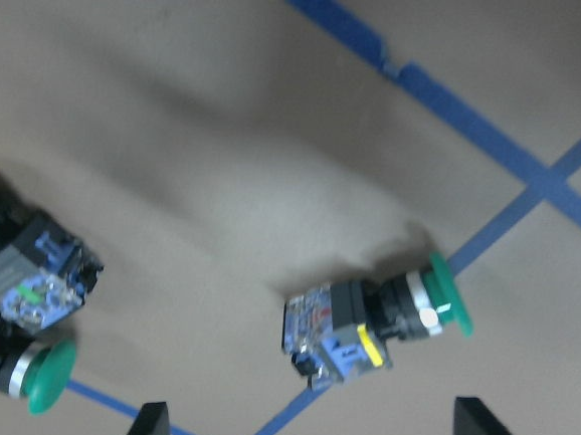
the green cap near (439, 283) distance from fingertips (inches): 3.0
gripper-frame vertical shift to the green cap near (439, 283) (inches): up by 1.4
